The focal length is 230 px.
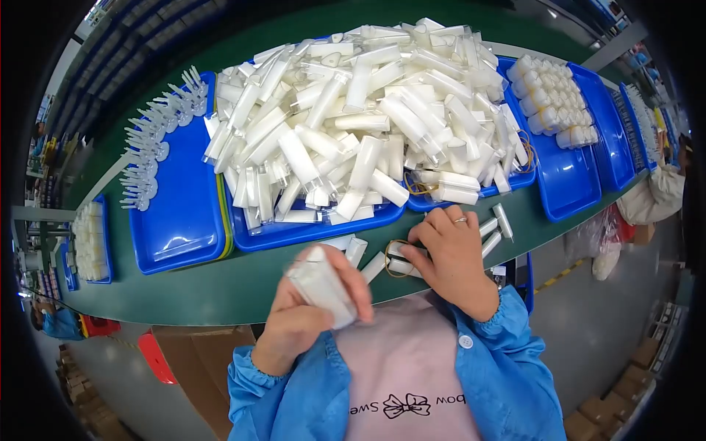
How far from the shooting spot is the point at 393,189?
0.254 m

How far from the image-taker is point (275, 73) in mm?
219

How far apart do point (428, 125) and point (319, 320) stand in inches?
8.22

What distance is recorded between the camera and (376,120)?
220 mm

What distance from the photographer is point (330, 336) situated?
0.867 ft

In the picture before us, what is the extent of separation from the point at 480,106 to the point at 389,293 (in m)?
0.289

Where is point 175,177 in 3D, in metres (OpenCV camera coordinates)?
(-0.308, -0.069, 0.286)

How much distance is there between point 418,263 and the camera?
269 mm

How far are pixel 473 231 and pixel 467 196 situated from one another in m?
0.047

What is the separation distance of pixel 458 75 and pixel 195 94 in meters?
0.409

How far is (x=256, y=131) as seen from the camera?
23.1 centimetres

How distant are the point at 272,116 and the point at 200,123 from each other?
0.606ft

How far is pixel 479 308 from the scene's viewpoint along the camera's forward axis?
23.7 cm

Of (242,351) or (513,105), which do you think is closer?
(242,351)

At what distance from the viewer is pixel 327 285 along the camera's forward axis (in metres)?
0.174

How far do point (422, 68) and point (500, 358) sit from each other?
1.267ft

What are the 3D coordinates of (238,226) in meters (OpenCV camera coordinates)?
(-0.172, 0.013, 0.295)

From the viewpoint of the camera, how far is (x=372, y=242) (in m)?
0.313

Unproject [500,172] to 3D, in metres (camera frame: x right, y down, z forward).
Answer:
(0.210, -0.066, 0.279)
